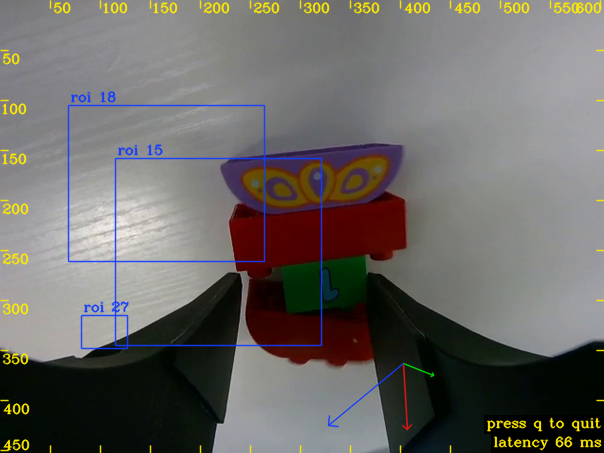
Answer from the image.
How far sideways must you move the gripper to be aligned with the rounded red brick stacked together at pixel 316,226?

right: 0.6 cm

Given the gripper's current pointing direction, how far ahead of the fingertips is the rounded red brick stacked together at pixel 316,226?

0.6 cm

